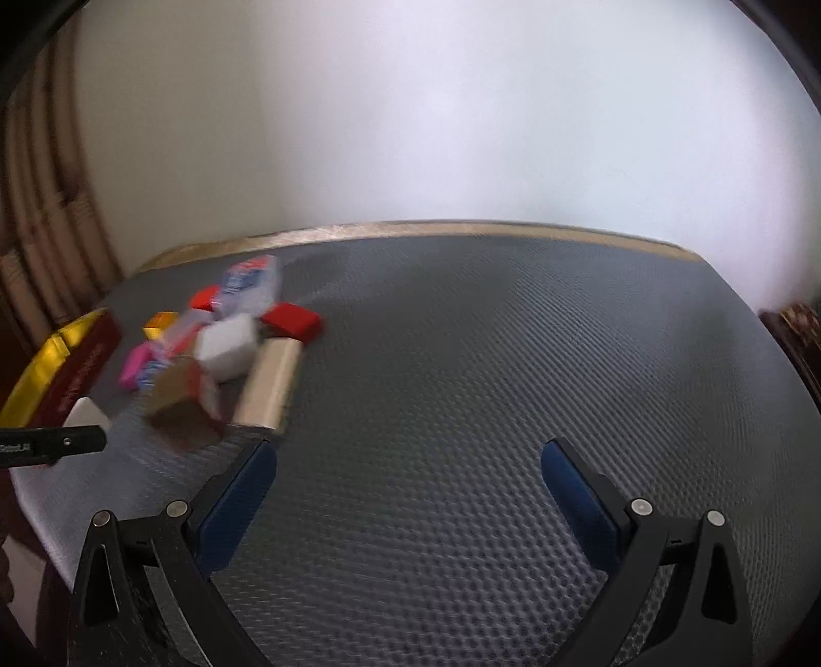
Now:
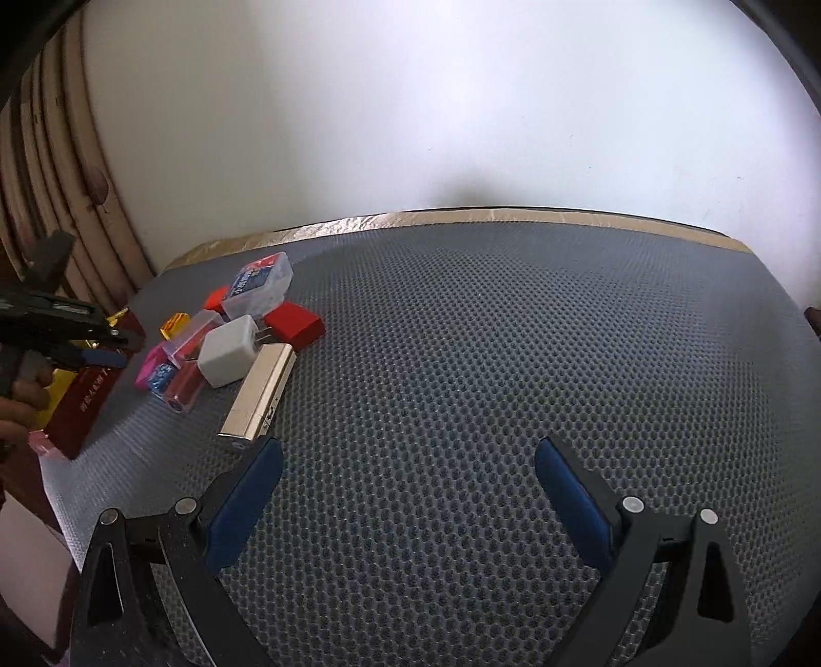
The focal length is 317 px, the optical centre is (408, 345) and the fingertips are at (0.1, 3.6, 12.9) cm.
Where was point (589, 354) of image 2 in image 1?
[571, 358]
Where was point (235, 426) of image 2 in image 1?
[251, 417]
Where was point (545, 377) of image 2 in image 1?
[535, 377]
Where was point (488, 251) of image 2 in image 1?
[468, 259]
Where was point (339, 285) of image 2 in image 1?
[330, 288]
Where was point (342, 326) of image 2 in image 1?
[339, 325]
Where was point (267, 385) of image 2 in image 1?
[276, 378]
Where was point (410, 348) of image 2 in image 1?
[406, 348]
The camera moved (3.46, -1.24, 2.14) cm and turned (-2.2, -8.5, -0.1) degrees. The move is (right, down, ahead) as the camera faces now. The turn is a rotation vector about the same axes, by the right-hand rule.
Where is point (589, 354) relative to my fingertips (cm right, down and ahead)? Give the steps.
In image 1: (571, 358)
Lens distortion: too large to triangulate
Depth: about 18.1 cm
Right of the camera: about 11.7 cm
Down from the camera: about 0.6 cm
Offset = (right, down, depth) - fingertips = (11.7, 0.6, 18.1) - (0.1, 3.6, 12.9) = (11.6, -3.0, 5.2) cm
Between the fingers? no
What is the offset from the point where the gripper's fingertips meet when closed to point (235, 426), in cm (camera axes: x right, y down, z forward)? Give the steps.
In image 1: (251, 417)
Lens distortion: too large to triangulate
Depth: about 17.9 cm
Right of the camera: about -11.2 cm
Down from the camera: about 5.3 cm
Offset = (right, down, depth) - fingertips = (-11.2, 5.3, 17.9) - (0.1, 3.6, 12.9) = (-11.3, 1.7, 5.0) cm
Between the fingers? no
